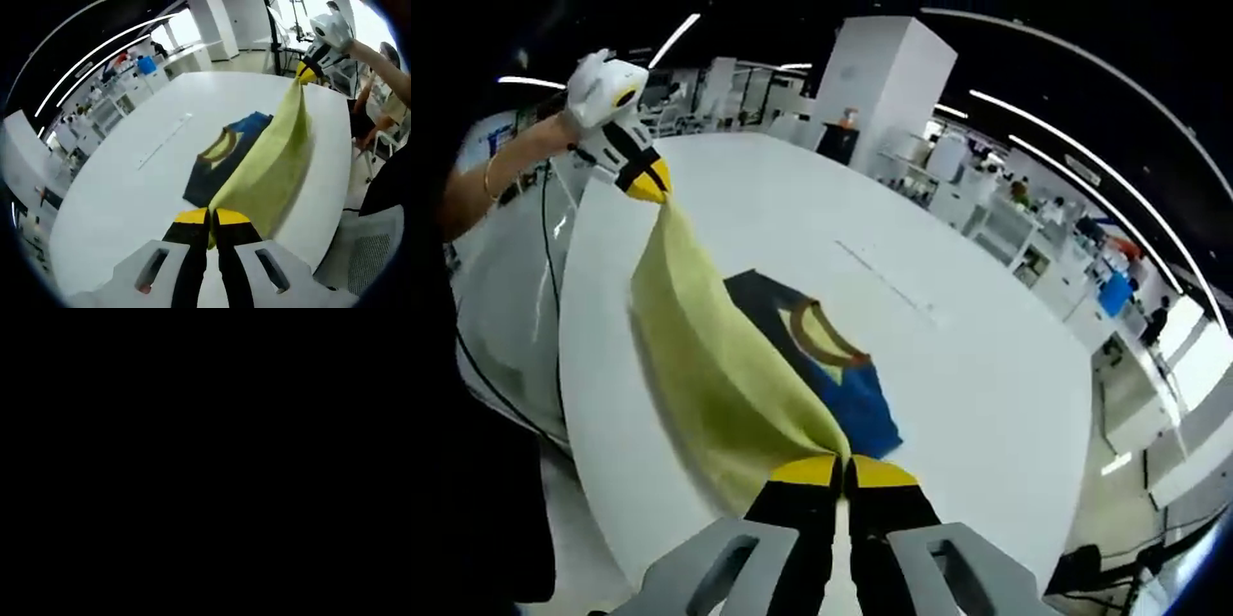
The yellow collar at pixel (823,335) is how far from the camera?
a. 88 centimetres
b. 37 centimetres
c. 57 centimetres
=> b
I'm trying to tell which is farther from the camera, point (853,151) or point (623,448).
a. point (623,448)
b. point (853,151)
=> b
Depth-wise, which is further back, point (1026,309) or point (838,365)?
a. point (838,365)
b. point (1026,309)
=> b
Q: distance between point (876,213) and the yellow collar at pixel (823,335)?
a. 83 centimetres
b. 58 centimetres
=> b
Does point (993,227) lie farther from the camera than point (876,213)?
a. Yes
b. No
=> a
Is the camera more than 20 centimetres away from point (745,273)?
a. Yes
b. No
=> a
